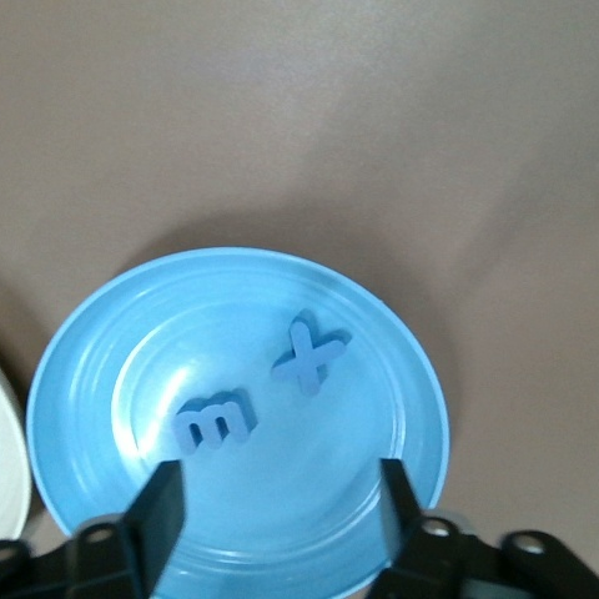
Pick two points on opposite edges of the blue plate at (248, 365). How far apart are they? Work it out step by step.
True size ≈ 19.3 cm
Edges: (28, 423), (446, 423)
Apparent size = 446 - 28 = 418 px
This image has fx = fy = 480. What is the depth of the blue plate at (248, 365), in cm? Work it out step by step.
Distance from the camera = focal length · true size / apparent size = 480 · 19.3 / 418 = 22.2 cm
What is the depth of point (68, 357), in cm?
22.0
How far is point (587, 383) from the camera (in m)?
0.247
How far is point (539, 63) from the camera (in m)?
0.207
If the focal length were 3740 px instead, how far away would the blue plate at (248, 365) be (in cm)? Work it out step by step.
Distance from the camera = focal length · true size / apparent size = 3740 · 19.3 / 418 = 172.7 cm
